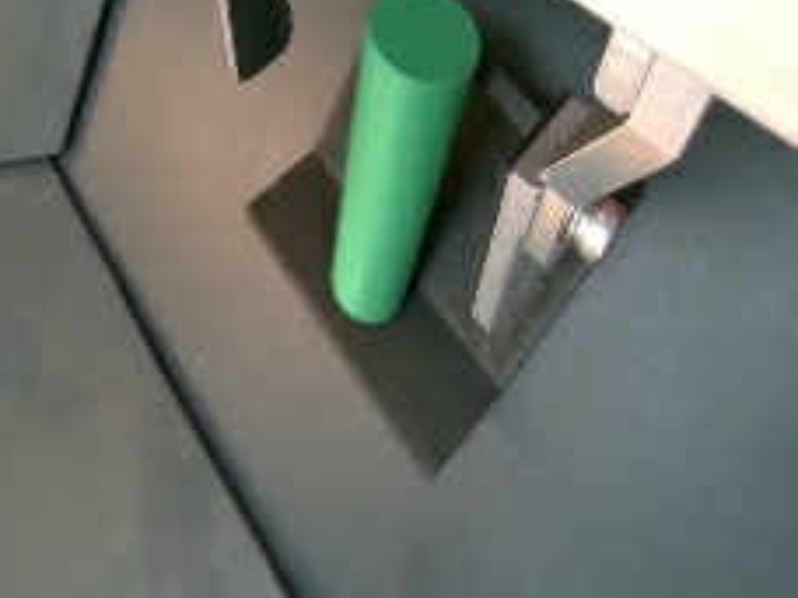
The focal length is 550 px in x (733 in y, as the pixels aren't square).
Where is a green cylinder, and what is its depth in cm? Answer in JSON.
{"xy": [421, 50], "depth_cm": 14.8}
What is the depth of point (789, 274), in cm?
17.2
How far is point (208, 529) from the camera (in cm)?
30.1
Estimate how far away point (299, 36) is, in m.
0.269
